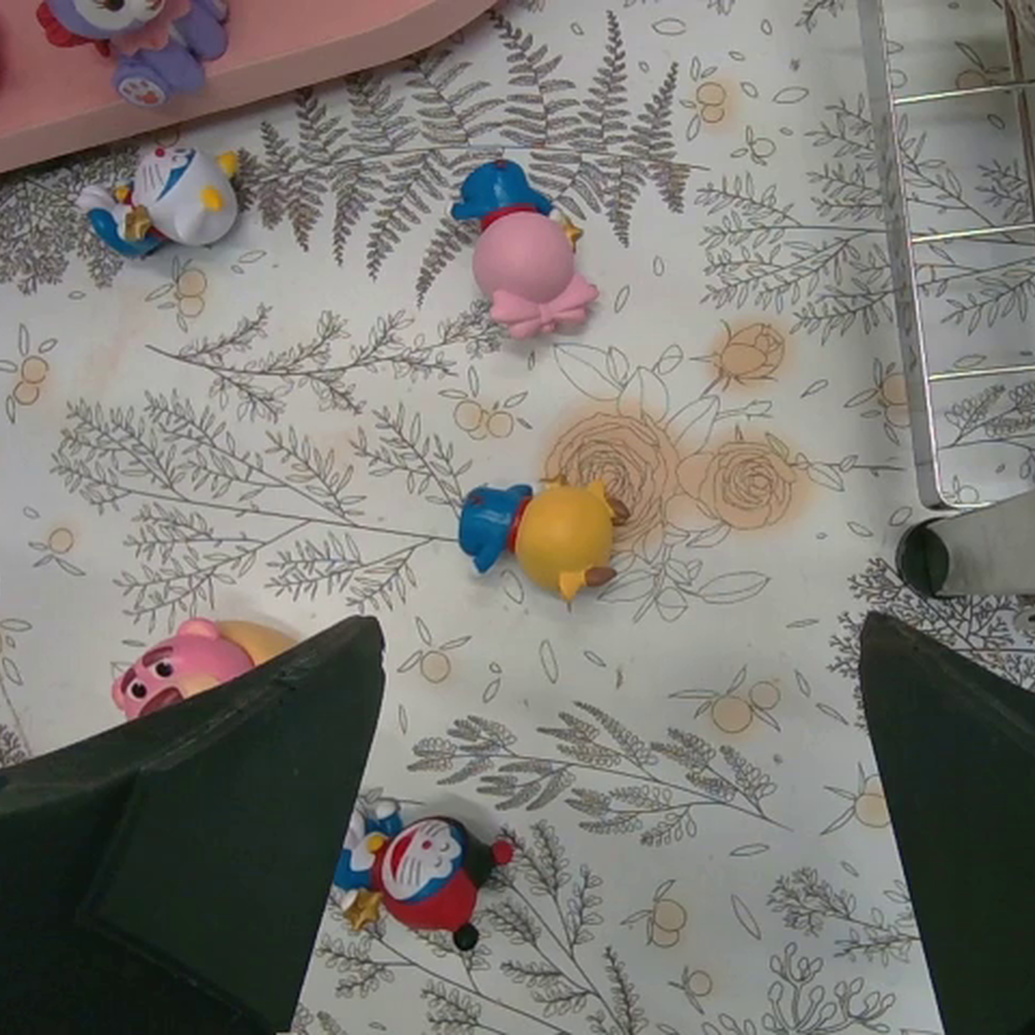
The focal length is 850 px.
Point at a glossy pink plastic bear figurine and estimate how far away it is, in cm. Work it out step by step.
Position in the image: (525, 253)
Endpoints: (494, 163), (553, 327)
Size in pixels = sqrt((553 - 494)^2 + (327 - 163)^2) = 174 px
Real size: about 5.0 cm
Distance from the camera = focal length * real size / size in pixels = 850 * 5.0 / 174 = 24.4 cm
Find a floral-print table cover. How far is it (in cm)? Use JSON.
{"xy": [242, 430], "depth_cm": 26.8}
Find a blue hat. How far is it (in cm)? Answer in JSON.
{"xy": [494, 184], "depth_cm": 24.5}
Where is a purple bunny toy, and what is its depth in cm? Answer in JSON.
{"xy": [160, 42], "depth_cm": 23.1}
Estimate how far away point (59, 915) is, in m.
0.065
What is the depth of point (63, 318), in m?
0.279
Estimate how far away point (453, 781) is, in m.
0.251
